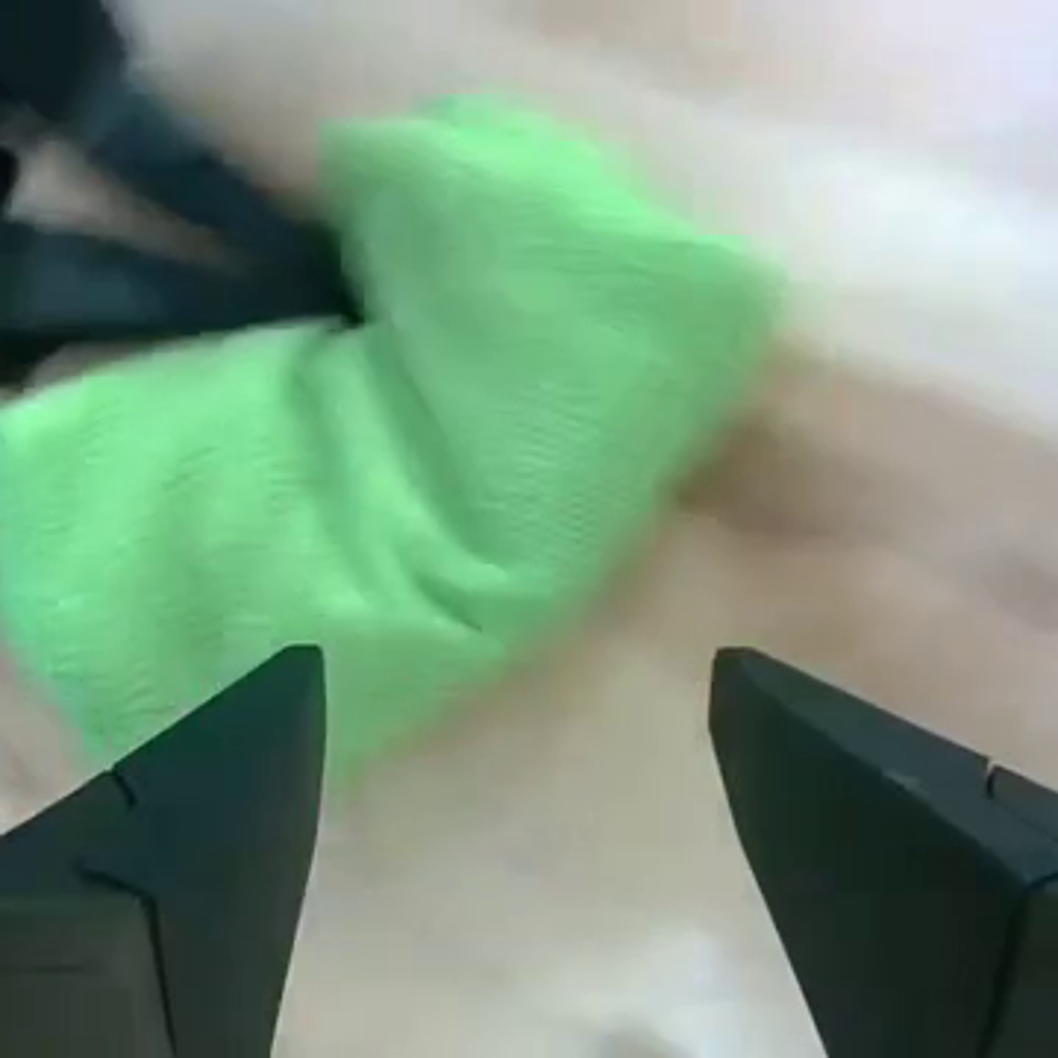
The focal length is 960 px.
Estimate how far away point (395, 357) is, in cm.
13.9
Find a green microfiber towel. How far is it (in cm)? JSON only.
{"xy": [377, 489], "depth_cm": 13.5}
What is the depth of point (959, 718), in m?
0.13
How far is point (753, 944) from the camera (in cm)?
13.8
